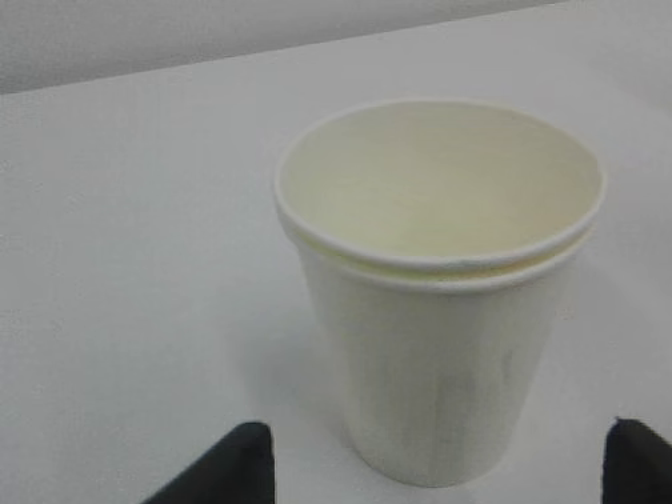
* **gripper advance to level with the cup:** 3 inches
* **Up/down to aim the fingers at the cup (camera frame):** up
